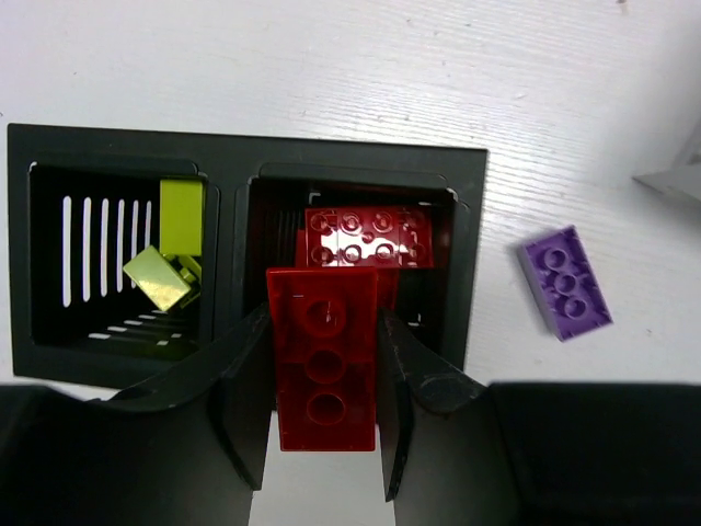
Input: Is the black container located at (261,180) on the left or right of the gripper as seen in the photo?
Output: Left.
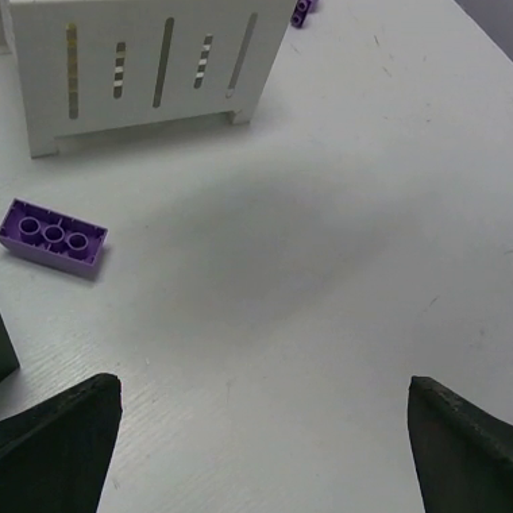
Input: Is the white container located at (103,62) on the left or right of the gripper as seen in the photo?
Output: Left.
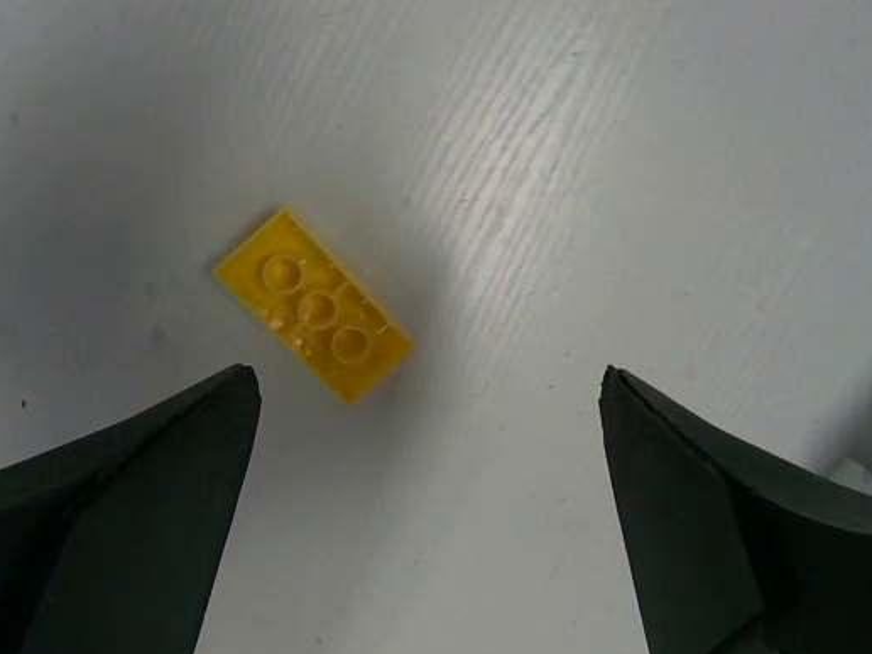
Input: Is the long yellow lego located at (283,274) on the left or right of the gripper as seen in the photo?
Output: Left.
